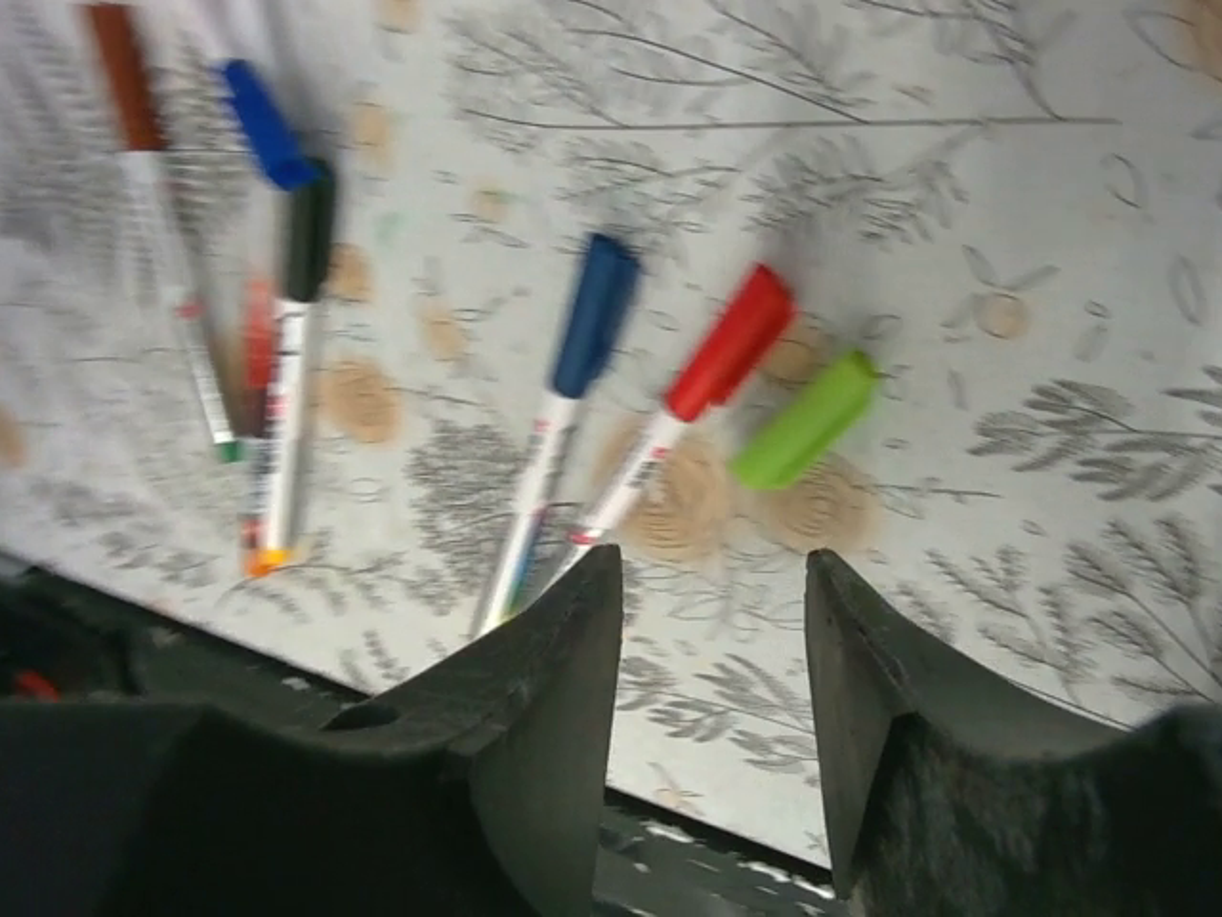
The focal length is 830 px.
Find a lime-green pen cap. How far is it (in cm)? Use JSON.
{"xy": [797, 438], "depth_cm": 19.3}
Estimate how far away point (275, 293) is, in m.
0.25
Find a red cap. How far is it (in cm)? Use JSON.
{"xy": [758, 316], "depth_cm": 18.6}
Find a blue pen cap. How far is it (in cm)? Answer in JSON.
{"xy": [606, 285], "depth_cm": 19.9}
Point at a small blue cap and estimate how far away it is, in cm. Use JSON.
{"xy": [273, 148], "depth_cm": 21.1}
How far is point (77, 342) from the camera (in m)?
0.31
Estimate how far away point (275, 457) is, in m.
0.27
